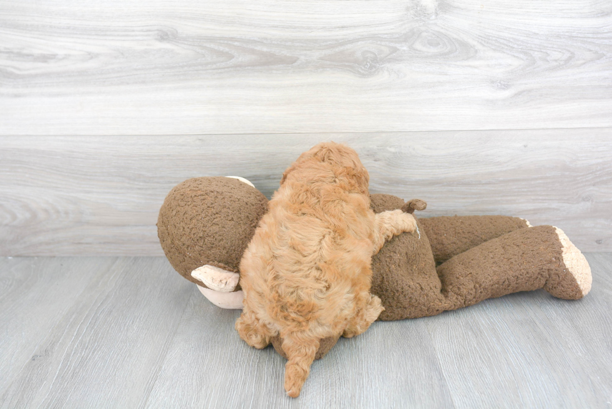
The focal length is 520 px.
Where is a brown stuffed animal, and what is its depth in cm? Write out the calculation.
Pixel: (401, 261)
Edges: (160, 233), (588, 273)
Span in the image = √((588 − 160)² + (273 − 233)²) = 430 px
Real span ≈ 58.0 cm
Distance from the camera = focal length × real span / span in the image = 520 × 58.0 / 430 = 70.1 cm
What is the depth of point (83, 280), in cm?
83.4
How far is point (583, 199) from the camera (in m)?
0.832
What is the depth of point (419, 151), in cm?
80.1
